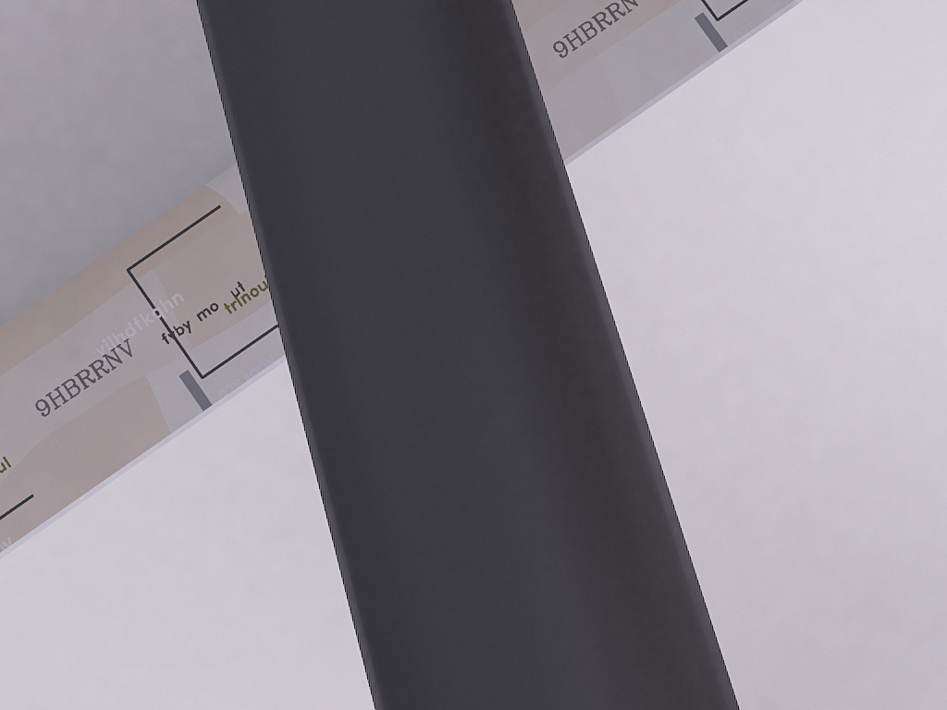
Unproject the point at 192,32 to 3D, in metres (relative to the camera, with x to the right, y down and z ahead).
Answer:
(-0.147, -0.168, 1.097)

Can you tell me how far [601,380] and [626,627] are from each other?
0.057 metres

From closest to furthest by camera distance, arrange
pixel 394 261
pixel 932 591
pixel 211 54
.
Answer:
pixel 394 261
pixel 211 54
pixel 932 591

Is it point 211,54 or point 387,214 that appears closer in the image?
point 387,214

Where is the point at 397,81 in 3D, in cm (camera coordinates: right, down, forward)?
(-1.7, -6.0, 46.2)

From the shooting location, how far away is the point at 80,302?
139.3 cm

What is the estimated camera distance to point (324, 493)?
46.1 cm

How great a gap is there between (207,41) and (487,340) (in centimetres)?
12.4

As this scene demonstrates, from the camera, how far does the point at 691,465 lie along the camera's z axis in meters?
0.646

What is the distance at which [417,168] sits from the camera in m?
0.454

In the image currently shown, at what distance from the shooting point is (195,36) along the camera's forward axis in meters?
1.105

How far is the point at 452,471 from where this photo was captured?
1.404 ft

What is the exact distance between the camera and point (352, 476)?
0.443 m

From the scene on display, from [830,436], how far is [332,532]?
0.234 meters

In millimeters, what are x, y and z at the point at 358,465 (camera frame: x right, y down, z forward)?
(-24, 23, 441)

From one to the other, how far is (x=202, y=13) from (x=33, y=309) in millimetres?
912

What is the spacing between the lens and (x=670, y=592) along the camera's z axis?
429 millimetres

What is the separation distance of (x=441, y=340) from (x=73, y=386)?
983 mm

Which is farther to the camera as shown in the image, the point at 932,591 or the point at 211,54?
the point at 932,591

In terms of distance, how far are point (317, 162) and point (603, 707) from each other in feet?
0.450

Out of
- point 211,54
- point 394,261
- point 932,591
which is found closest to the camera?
point 394,261

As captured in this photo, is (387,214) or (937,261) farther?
(937,261)

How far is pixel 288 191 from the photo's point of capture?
1.529 ft
